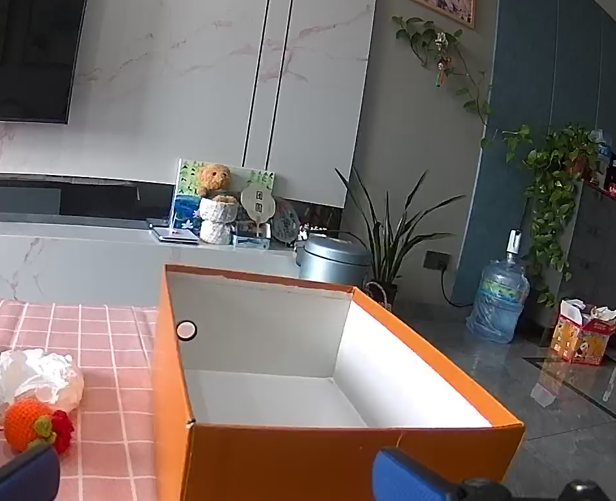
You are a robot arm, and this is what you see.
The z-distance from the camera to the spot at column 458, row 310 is 2.61 metres.
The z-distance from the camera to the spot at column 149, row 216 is 1.84 metres.
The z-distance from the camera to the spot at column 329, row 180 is 2.11 metres.
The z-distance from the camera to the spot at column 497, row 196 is 2.53 metres.
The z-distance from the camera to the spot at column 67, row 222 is 1.66 metres.
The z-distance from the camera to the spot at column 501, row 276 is 2.43 metres.
